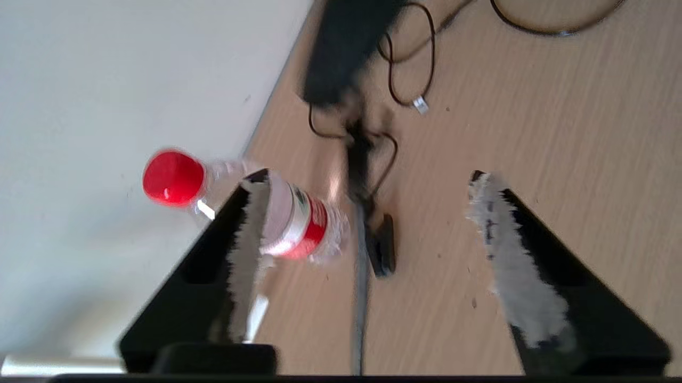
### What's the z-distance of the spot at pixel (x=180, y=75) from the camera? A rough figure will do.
37 cm

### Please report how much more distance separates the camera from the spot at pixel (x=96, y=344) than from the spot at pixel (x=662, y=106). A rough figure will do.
10 cm

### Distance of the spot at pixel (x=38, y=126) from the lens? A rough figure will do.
28 cm

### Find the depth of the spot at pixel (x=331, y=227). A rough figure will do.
32 cm

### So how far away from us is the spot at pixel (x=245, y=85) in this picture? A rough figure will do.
44 cm

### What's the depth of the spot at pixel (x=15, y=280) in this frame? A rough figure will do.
30 cm

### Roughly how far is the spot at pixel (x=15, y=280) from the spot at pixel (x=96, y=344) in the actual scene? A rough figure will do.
12 cm

